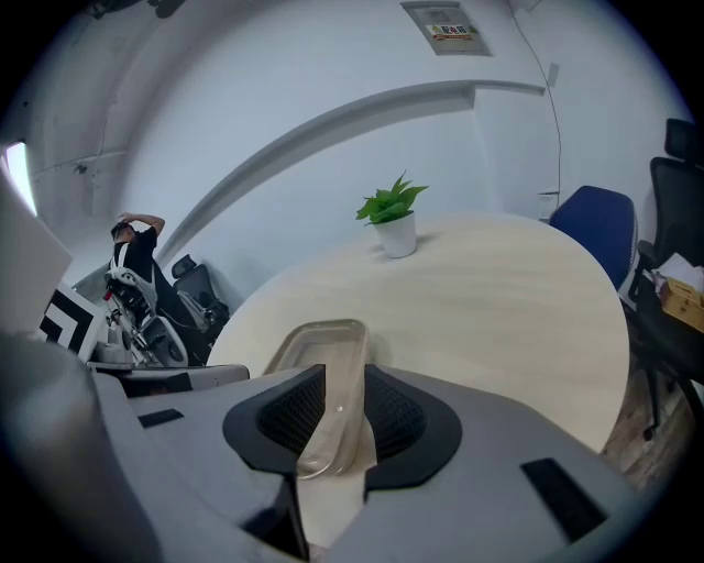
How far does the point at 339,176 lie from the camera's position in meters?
0.99

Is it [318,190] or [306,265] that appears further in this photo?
[318,190]

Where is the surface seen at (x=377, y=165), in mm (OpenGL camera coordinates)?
(173, 737, -929)

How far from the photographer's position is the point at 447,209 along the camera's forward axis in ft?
3.27

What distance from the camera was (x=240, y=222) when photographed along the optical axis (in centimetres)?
121.4

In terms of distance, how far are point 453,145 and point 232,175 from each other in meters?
1.53

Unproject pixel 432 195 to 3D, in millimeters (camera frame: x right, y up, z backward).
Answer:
(546, 571, -969)

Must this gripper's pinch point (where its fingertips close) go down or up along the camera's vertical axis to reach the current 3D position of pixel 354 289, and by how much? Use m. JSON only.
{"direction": "up", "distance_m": 0.034}

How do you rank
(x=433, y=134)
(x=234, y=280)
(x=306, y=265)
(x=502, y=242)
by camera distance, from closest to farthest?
(x=502, y=242), (x=306, y=265), (x=433, y=134), (x=234, y=280)

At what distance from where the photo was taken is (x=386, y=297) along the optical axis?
0.29 m

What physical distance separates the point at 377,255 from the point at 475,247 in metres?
0.25

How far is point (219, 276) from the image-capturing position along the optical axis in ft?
5.02

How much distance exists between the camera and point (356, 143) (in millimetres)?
876

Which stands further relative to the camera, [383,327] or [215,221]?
[215,221]

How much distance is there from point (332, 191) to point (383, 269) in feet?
2.96

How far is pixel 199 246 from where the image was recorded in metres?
1.38

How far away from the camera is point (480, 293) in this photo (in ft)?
0.67

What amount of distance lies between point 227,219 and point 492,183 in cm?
209.7

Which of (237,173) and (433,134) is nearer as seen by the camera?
(433,134)

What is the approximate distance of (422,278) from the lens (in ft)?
0.96

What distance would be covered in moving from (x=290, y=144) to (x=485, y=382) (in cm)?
139.3

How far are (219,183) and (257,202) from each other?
33.7 cm

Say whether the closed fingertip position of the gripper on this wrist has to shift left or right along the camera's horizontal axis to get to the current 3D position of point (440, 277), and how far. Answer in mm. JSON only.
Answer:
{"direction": "right", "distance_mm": 165}

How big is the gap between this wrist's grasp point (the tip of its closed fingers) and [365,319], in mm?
157

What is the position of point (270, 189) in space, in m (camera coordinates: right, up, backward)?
(-0.596, 0.676, -1.070)

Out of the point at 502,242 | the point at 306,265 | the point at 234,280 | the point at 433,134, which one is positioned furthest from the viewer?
the point at 234,280

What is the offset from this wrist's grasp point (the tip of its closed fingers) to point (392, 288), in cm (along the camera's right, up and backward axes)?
(8.4, 3.9, -19.7)
